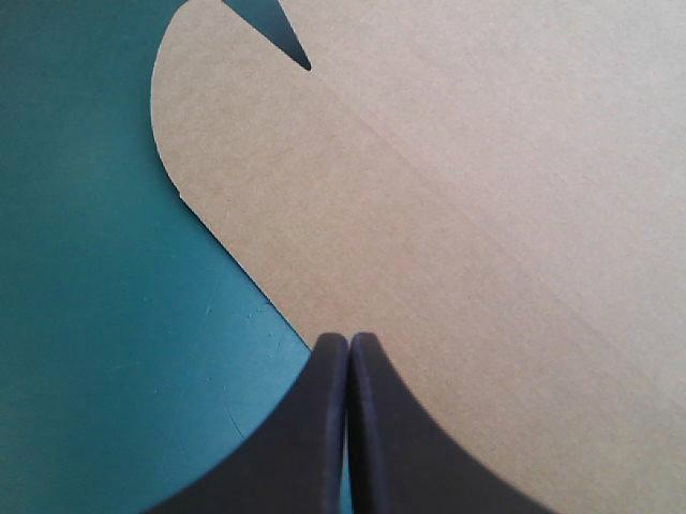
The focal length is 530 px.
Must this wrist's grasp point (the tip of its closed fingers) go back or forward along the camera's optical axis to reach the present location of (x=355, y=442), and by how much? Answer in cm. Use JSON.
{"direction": "back", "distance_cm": 2.8}

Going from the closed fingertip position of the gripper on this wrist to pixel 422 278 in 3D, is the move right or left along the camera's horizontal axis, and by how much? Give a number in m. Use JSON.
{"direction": "right", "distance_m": 0.039}

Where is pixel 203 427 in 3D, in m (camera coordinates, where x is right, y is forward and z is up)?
(-0.062, 0.240, -0.088)

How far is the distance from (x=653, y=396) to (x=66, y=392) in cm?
26.9

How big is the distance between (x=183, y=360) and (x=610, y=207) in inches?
9.21

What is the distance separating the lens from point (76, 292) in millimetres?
270

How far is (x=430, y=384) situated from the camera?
0.800 ft

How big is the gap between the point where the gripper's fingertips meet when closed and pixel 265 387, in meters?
0.137

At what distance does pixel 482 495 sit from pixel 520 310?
21.0 cm

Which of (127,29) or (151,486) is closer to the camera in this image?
(151,486)

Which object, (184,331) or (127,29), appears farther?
(127,29)

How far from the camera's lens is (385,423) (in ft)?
0.267

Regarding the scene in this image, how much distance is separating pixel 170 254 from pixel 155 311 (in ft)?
0.102

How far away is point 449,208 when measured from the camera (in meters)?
0.285

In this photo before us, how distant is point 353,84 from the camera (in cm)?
32.2

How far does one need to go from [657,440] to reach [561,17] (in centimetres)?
25.7

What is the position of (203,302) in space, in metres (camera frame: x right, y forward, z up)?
(-0.070, 0.267, -0.035)

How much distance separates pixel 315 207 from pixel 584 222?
0.469ft

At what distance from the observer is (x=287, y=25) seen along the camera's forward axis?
1.138 ft

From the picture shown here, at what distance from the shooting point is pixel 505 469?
0.229m

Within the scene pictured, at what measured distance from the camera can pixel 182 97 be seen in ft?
1.047

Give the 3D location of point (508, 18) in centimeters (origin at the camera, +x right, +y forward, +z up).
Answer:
(10.8, 34.7, 13.9)

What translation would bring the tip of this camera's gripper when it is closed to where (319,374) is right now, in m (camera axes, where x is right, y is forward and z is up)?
(-0.005, -0.025, 0.006)

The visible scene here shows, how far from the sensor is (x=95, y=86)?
12.99 inches

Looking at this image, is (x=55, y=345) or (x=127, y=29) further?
(x=127, y=29)
